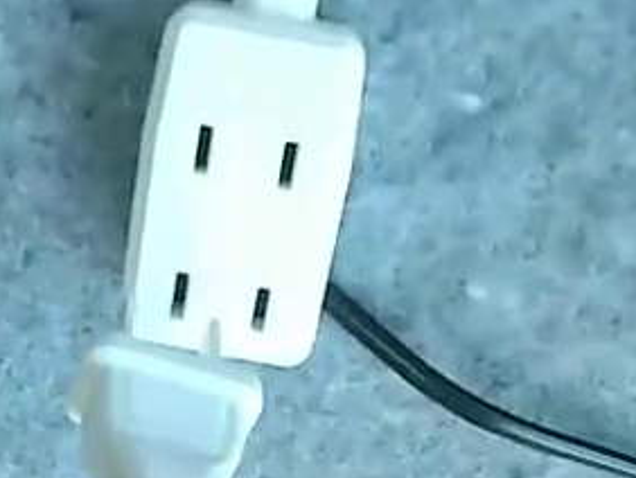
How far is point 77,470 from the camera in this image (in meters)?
0.18

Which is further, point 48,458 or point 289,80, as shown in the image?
point 48,458

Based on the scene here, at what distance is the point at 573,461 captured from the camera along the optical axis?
17.6cm

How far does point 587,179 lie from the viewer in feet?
0.53

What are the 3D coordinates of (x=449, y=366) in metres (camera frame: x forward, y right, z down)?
(0.173, 0.022, 0.022)

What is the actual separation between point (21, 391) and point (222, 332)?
0.05 m

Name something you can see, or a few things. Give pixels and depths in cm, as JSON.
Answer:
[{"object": "white plug", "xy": [165, 431], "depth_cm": 11.6}, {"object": "white outlet socket", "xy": [244, 204], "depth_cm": 14.3}]

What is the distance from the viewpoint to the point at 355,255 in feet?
0.55

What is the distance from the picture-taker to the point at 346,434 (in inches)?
7.03

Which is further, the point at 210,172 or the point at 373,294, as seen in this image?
the point at 373,294

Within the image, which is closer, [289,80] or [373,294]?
[289,80]

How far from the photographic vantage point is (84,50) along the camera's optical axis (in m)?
0.15

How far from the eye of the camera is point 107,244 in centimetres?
16.6

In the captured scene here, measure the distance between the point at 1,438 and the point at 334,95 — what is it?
92 mm

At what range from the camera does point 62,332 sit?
172mm

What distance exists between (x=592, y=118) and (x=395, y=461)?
6.7 centimetres

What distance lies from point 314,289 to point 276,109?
0.03 m

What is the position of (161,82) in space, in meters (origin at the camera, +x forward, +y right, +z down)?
(0.139, -0.021, -0.021)
